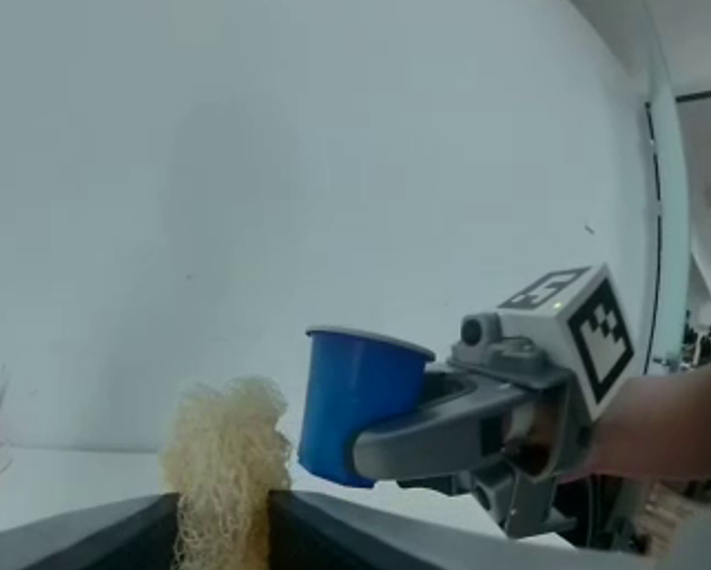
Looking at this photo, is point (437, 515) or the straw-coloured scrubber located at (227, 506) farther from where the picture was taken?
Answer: point (437, 515)
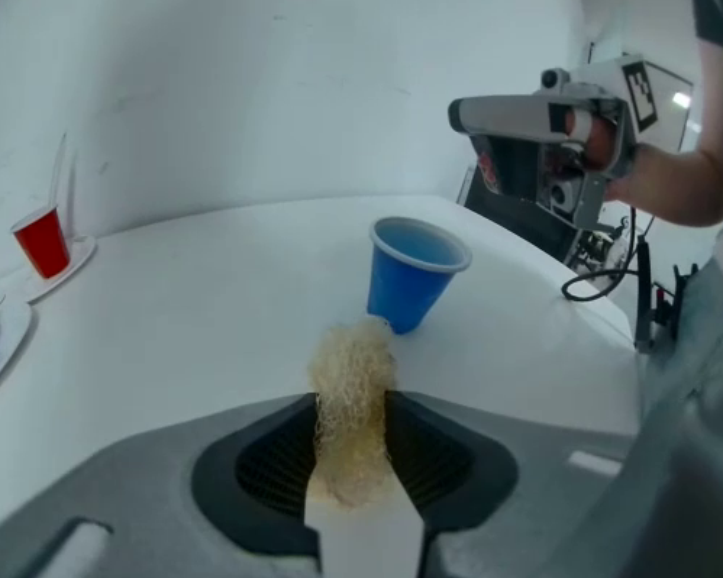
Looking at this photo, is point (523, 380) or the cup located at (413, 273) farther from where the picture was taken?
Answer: point (523, 380)
